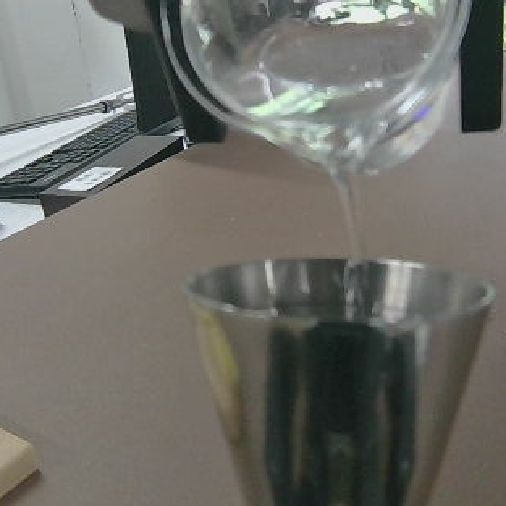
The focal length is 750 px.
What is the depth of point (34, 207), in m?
1.071
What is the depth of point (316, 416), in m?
0.107
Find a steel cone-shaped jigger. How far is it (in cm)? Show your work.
Location: (337, 385)
Opposite edges: (215, 398), (458, 398)
Size in the image = 458 - 215 = 243 px
Physical size ≈ 3.6 cm
Distance from the camera = focal length * physical size / size in the image = 750 * 3.6 / 243 = 11.1 cm
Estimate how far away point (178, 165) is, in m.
0.881
